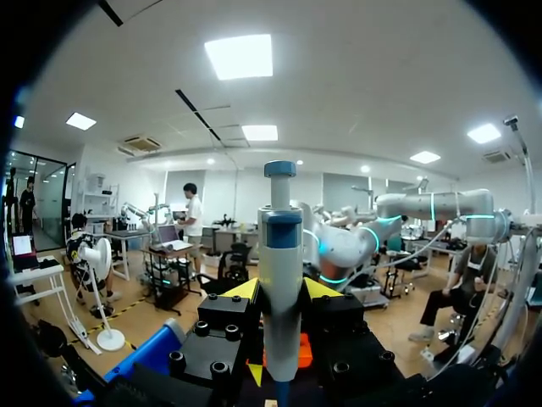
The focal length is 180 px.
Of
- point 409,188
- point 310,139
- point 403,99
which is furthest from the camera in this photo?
point 409,188

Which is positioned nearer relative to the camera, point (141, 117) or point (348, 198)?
point (141, 117)

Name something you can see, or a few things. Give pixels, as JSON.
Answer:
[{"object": "pipette", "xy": [279, 254]}]

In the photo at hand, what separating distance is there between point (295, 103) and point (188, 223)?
93.50 inches

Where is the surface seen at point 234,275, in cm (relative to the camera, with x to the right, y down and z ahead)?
(-51.2, 70.8, 189.8)

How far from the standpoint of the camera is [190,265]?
264.4cm

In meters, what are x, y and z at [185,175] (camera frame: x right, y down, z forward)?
(-3.110, -1.206, 5.317)

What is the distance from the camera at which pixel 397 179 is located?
5074 mm

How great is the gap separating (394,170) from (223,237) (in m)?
4.781

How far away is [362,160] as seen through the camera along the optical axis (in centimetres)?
383.6

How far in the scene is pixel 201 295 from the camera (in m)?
2.184

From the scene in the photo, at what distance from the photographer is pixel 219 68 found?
1.263 meters

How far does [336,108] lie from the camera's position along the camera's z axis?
207.1 centimetres

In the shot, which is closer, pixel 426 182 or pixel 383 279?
pixel 383 279

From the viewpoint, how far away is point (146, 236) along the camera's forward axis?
8.057 feet

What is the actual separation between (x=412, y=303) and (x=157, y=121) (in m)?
4.798

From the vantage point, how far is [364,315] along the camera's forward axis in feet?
5.780

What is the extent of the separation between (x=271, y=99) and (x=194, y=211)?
2007 millimetres
